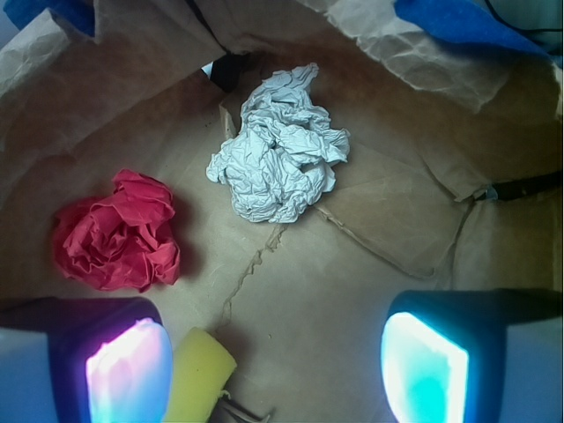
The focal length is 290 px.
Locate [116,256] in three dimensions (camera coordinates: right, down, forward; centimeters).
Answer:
(-6.9, 1.8, 13.1)

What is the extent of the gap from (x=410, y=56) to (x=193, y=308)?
14.4 cm

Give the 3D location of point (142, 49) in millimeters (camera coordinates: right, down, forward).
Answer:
(-45, -60, 101)

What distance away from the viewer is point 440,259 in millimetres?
149

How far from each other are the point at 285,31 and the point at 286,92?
0.025 metres

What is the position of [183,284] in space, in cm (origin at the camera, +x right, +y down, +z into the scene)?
(-4.5, 3.7, 15.6)

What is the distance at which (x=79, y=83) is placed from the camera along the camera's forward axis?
0.104m

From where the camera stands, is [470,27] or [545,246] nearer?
[470,27]

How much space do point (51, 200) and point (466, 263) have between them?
8.19 inches

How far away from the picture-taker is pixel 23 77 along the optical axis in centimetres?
8.6

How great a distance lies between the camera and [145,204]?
125 mm

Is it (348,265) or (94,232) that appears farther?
(348,265)

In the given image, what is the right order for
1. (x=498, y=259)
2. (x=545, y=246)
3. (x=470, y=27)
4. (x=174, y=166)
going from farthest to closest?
(x=174, y=166)
(x=498, y=259)
(x=545, y=246)
(x=470, y=27)

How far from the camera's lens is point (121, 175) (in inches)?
5.21

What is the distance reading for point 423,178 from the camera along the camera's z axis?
0.161 metres

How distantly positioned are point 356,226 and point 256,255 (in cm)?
5.5

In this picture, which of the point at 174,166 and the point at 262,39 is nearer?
the point at 262,39

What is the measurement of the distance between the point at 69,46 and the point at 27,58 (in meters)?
0.013

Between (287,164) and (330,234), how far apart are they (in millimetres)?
50

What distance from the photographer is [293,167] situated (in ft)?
0.416

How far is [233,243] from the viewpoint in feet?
0.521

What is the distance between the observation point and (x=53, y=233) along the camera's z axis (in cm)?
13.9

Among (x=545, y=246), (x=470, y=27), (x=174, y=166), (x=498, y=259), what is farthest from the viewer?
(x=174, y=166)
